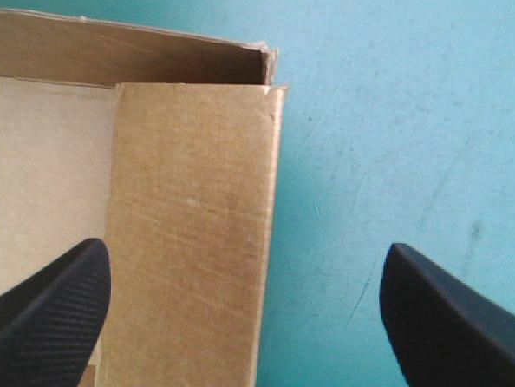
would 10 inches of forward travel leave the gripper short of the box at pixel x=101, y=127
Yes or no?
no

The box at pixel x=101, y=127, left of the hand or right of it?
left

